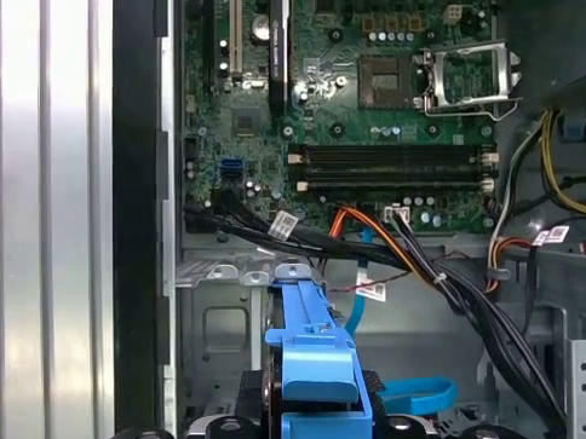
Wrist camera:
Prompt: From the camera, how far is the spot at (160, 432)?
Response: I'd say 10.8 centimeters.

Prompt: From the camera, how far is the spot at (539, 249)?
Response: I'd say 31.4 centimeters.

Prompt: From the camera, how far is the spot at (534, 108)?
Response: I'd say 36.7 centimeters.

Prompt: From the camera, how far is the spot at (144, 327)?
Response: I'd say 21.3 centimeters.

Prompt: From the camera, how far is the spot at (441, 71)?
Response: I'd say 37.3 centimeters.

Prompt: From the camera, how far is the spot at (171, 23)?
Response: I'd say 21.9 centimeters.

